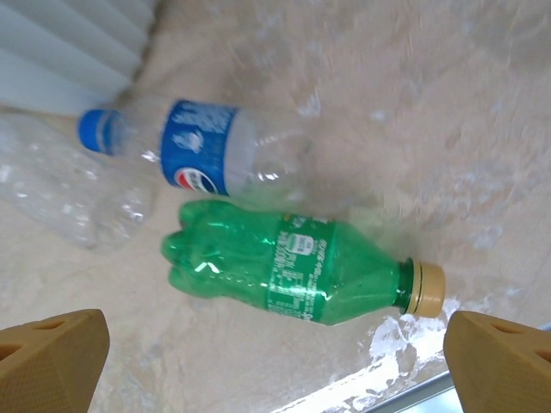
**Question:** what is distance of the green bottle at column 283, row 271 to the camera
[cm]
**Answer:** 17.8 cm

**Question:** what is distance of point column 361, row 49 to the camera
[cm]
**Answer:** 22.9 cm

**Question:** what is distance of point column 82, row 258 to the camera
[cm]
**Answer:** 27.9 cm

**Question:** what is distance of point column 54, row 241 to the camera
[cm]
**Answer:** 28.5 cm

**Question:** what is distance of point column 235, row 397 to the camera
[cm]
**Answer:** 24.8 cm

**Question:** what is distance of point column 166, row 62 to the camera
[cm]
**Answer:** 26.2 cm

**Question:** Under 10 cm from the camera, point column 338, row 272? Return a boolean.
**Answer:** False

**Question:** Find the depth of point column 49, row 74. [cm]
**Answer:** 19.3 cm

